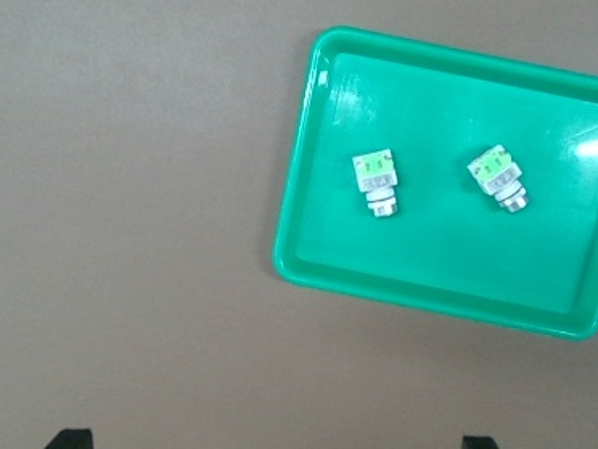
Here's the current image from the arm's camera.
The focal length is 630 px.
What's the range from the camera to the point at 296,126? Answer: 23.8 inches
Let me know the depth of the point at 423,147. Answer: 24.4 inches
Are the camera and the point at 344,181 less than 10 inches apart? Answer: No
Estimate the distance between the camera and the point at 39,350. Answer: 26.7 inches
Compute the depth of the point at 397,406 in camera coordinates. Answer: 26.0 inches
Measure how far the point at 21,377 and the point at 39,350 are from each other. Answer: 1.5 inches
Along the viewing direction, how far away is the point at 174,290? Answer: 26.0 inches
